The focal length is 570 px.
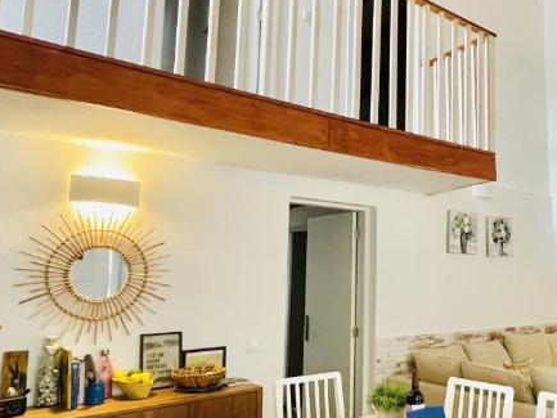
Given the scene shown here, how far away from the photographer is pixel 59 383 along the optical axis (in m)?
3.43

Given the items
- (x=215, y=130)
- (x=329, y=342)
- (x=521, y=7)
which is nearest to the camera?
(x=215, y=130)

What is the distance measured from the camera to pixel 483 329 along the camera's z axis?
5467mm

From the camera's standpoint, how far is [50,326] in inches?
143

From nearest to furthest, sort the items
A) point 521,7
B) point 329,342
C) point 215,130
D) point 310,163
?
point 215,130 → point 310,163 → point 329,342 → point 521,7

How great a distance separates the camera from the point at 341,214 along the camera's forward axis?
17.1 ft

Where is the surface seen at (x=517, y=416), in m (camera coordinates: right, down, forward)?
(1.51, 1.32, 3.35)

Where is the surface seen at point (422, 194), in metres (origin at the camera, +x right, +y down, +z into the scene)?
(1.38, -0.13, 5.20)

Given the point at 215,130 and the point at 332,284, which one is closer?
the point at 215,130

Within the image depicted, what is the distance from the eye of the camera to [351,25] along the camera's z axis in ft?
15.4

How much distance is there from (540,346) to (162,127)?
167 inches

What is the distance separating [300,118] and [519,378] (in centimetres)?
216

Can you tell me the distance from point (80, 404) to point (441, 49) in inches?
137

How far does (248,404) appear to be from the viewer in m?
3.67

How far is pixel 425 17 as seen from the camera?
15.1 feet

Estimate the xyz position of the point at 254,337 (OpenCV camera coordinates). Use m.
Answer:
(-0.12, 0.92, 4.27)

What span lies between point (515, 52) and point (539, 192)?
170 centimetres

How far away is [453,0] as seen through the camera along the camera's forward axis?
5.88 m

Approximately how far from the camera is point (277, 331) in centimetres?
436

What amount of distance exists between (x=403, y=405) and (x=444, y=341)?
2.82 m

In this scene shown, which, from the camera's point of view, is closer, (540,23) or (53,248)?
(53,248)

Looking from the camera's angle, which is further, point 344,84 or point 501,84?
point 501,84

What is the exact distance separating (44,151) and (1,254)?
0.61m
